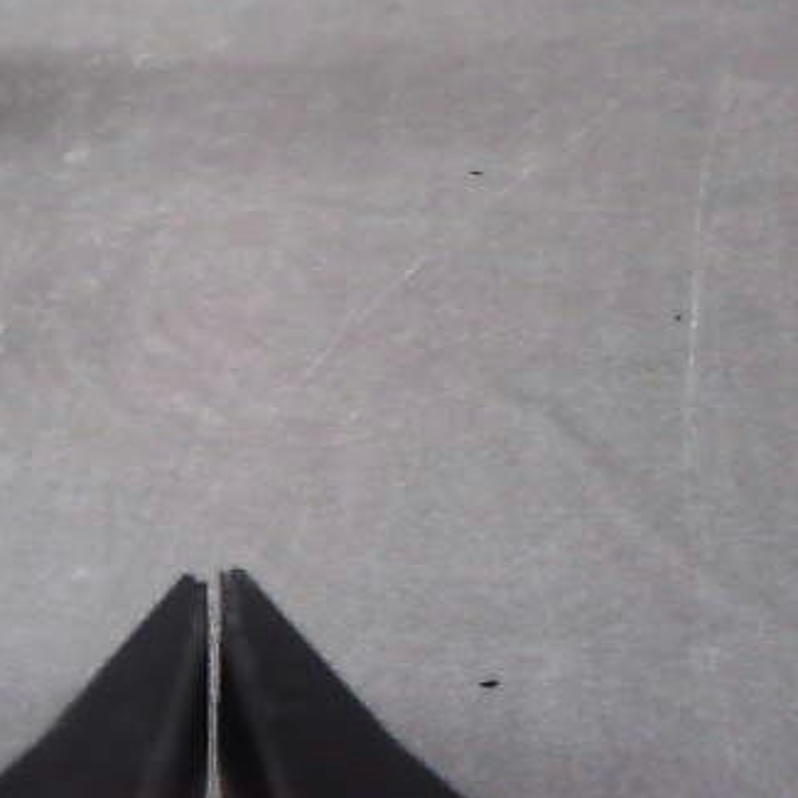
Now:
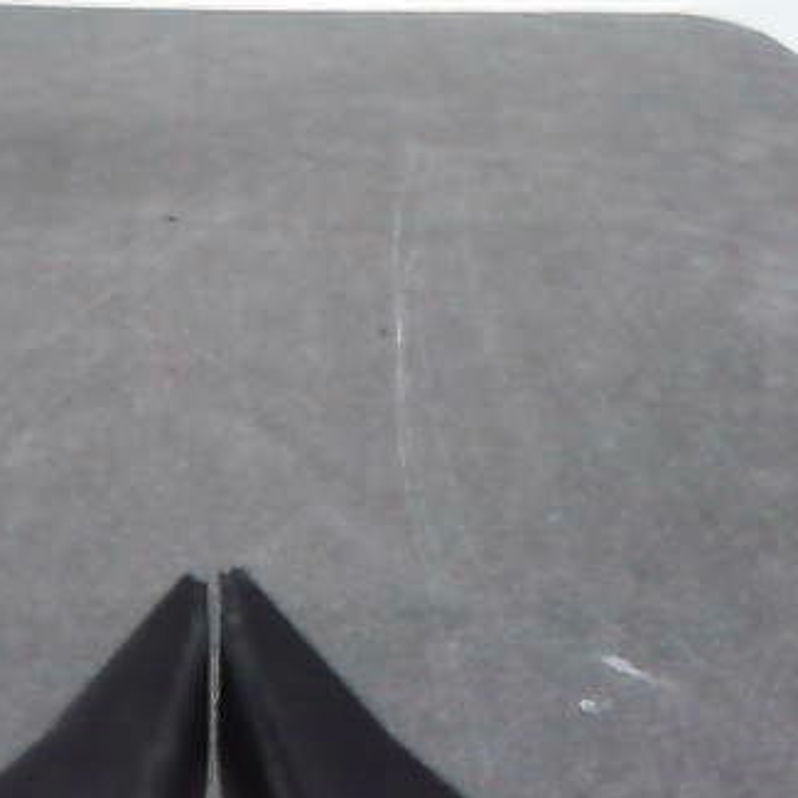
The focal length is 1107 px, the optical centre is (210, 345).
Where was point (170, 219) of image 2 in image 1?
[477, 173]
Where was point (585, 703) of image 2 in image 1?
out of view
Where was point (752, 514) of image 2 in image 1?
out of view
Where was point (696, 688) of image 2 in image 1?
out of view
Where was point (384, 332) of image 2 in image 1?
[679, 316]
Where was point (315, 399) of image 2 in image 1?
[608, 389]
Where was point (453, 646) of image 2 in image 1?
[714, 650]
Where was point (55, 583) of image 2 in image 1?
[382, 558]
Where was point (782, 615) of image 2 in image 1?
out of view
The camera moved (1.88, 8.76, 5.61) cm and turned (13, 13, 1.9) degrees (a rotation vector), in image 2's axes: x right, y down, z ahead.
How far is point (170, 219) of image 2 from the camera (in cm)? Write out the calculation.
Same point in image 1: (477, 173)
Lens distortion: small
Without the rotation = (477, 173) rotated by (-13, -13, -1.9) degrees = (217, 424)
Disparity in y = 424 - 219 = 205 px
Pixels from centre = 424 - 345 = 79 px
Depth = (focal length * move down - pixels from centre * move ahead) / disparity = (1107 * 8.76 - 79 * 5.61) / 205 = (9697.32 - 443.19) / 205 = 9254.13 / 205 = 45.1 cm
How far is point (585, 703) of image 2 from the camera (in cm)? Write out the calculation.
Same point in image 1: out of view, so can't triangulate
Estimated depth: about 25.5 cm
